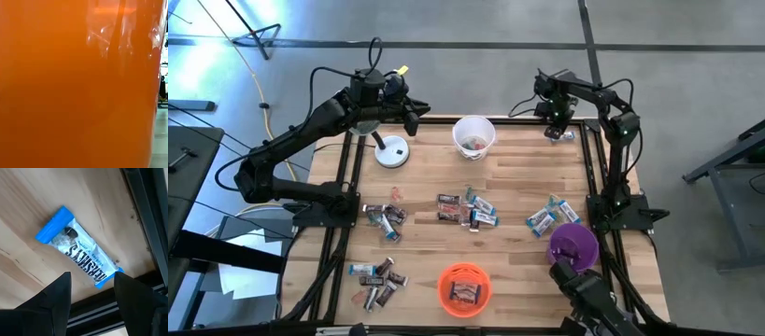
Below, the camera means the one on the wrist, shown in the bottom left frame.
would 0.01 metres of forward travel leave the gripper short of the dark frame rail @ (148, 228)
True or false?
True
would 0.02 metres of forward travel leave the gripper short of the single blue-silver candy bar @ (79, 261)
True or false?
True
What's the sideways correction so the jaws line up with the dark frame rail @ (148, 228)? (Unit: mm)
right 42
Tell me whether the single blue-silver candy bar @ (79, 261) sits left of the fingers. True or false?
True
